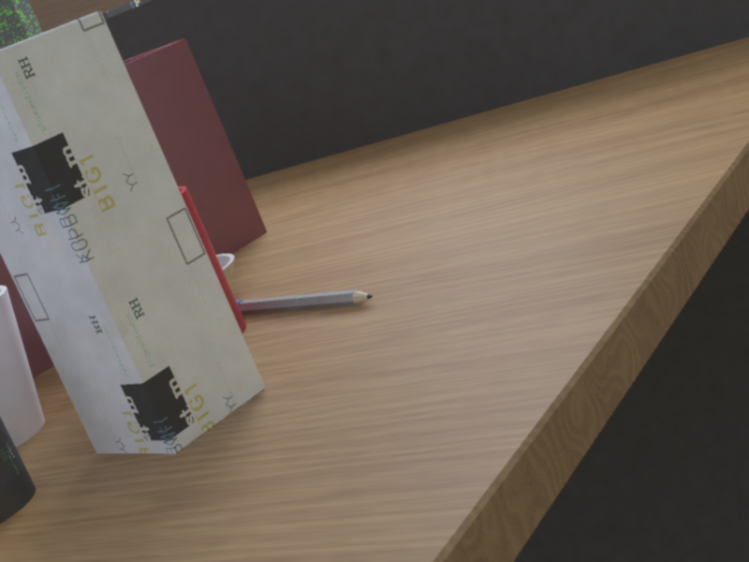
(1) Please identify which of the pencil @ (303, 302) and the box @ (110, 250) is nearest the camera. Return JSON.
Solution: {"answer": "box"}
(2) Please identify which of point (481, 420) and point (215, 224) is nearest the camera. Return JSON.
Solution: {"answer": "point (481, 420)"}
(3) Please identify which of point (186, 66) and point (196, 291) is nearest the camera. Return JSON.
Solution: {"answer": "point (196, 291)"}
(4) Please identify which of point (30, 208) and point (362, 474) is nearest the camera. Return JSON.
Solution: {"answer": "point (362, 474)"}
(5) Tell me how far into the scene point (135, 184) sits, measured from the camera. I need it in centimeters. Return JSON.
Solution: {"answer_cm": 63.1}
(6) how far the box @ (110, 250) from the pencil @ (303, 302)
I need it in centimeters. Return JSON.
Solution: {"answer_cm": 19.1}
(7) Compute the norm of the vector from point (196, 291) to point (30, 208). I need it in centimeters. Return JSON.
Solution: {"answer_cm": 9.1}
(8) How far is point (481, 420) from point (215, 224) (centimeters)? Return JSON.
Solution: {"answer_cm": 54.1}
